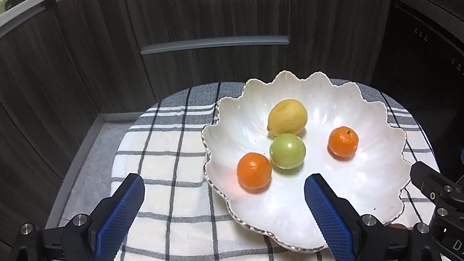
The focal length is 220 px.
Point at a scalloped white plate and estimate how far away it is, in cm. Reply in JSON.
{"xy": [377, 194], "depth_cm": 21.7}
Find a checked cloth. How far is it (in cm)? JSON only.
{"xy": [170, 194], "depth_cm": 28.0}
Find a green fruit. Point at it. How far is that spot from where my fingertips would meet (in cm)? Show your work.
Where the fingertips would meet: at (224, 173), depth ≈ 13.1 cm
Green fruit: at (287, 151), depth ≈ 26.0 cm
Ahead = object depth - fingertip depth = 26.0 - 13.1 = 12.9 cm
Right of the fingertips ≈ 7.9 cm
Down from the fingertips ≈ 0.8 cm
Distance = sqrt(ahead^2 + right^2 + down^2) = sqrt(12.9^2 + 7.9^2 + 0.8^2) = 15.1 cm
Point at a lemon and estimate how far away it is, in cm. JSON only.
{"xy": [287, 117], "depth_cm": 30.2}
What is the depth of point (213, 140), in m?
0.278
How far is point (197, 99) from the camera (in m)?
0.428
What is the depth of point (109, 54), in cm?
81.1
